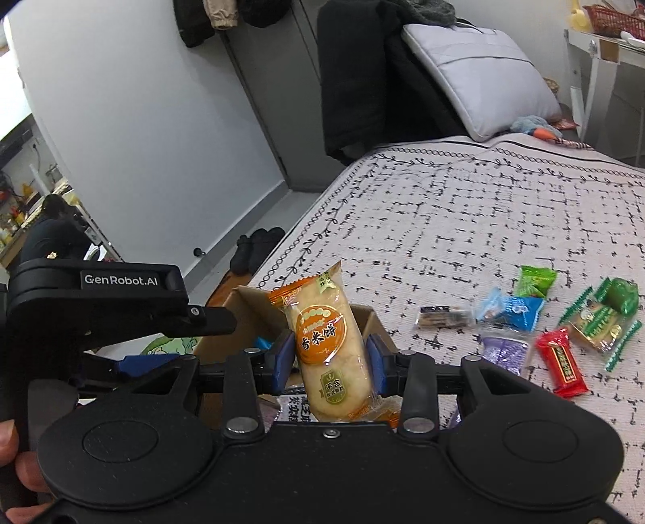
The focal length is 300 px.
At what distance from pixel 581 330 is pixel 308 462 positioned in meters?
0.275

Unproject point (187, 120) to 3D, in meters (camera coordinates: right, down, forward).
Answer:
(-0.659, -0.669, 1.154)

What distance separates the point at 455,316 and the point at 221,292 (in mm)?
1134

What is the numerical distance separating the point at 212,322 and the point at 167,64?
1.421 m

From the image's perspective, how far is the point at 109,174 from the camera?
95.4 centimetres

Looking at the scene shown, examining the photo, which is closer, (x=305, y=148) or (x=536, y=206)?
(x=536, y=206)

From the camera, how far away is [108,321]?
0.101 meters

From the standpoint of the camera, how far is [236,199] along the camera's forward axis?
1468mm

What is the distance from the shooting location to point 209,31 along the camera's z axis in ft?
3.186

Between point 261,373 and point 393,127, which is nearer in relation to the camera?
point 261,373

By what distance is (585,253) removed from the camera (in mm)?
264

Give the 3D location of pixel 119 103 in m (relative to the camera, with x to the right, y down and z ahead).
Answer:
(-0.881, -0.675, 0.884)

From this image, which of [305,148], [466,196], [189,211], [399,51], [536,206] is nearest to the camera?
[536,206]

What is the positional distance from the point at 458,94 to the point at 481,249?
33.3cm

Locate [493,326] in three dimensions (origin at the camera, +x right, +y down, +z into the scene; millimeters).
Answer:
(155, 58, 253)

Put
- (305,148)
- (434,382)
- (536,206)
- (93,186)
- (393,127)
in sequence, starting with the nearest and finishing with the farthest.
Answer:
(434,382) → (536,206) → (393,127) → (93,186) → (305,148)

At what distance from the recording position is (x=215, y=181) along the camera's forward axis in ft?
4.435

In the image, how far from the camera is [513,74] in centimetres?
47.7

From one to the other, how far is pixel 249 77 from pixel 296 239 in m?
1.258

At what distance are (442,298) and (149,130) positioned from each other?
1.312 metres

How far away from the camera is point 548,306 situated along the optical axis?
25.2 centimetres

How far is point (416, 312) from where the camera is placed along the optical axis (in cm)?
31.3

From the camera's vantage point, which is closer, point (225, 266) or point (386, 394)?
point (386, 394)
